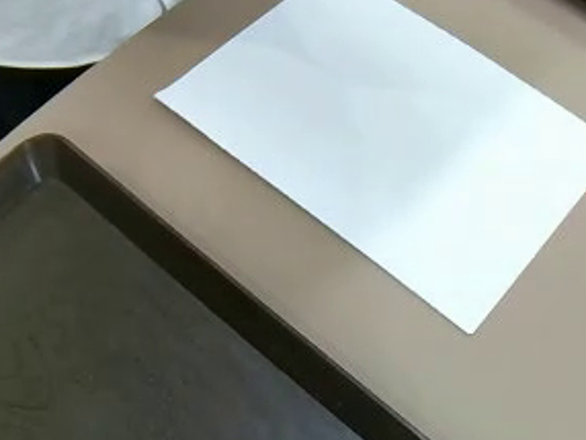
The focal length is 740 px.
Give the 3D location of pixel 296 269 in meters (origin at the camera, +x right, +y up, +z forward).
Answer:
(0.002, -0.032, 0.492)

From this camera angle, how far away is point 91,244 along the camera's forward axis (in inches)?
19.59

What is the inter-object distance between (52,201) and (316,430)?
0.819 feet

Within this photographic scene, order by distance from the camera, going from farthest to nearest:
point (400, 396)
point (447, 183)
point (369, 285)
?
point (447, 183)
point (369, 285)
point (400, 396)

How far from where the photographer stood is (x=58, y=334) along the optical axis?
0.464 meters

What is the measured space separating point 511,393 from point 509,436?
29 millimetres

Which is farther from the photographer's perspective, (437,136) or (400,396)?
(437,136)

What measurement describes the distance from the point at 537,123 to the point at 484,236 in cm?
11.8

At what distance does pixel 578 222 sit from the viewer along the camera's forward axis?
1.683 feet

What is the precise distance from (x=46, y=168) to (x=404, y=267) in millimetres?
266

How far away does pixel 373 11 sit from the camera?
0.617 metres

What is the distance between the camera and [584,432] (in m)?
0.433

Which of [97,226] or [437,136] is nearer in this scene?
[97,226]

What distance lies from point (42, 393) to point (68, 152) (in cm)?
17.2

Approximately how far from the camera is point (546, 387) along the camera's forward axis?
448mm

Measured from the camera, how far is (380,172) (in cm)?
53.1

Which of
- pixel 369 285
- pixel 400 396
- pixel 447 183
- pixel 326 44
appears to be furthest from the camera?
pixel 326 44

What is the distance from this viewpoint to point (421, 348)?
46.2cm

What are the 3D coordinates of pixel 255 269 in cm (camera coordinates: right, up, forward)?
(-2.5, -3.2, 49.1)

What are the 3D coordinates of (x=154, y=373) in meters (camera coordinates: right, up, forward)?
(-0.087, -0.094, 0.450)

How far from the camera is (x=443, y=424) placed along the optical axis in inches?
17.20

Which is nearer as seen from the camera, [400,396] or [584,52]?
[400,396]

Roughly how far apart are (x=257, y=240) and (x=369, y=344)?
105 millimetres
